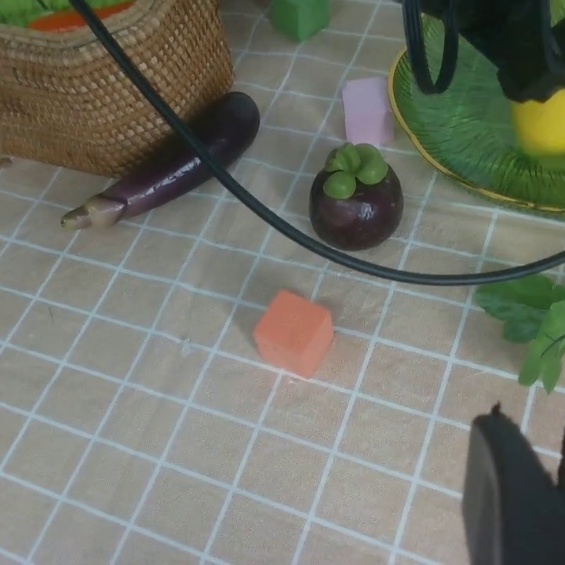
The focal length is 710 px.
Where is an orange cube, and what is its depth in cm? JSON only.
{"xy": [294, 330], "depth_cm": 42.5}
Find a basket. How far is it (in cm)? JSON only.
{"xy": [53, 108], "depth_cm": 50.8}
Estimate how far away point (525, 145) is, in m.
0.499
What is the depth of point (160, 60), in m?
0.487
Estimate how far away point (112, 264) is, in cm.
52.5
